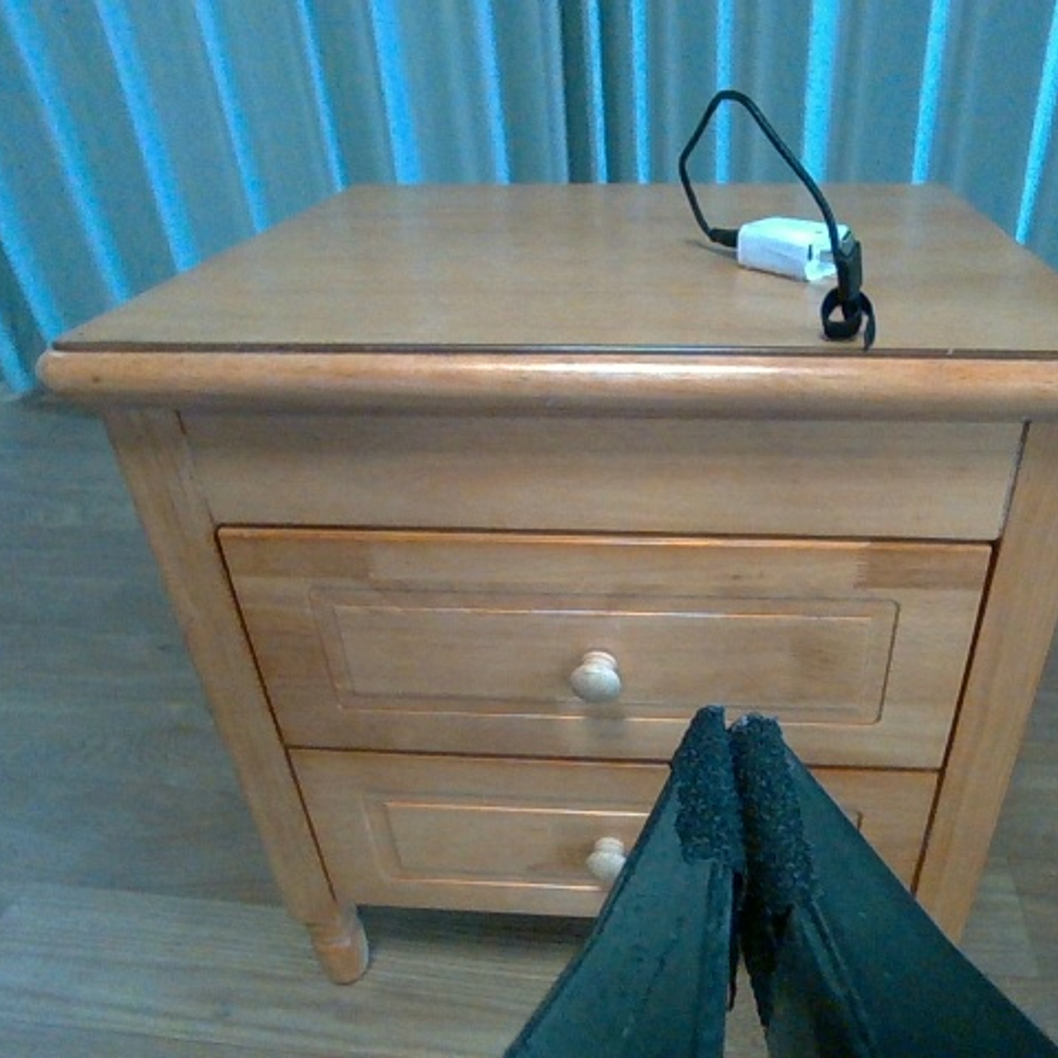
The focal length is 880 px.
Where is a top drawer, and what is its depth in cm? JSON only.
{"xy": [560, 474], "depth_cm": 39.3}
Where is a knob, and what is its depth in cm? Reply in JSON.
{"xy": [596, 682], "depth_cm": 43.1}
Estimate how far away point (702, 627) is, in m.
0.43
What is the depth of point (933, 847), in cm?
51.0
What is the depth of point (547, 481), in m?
0.40
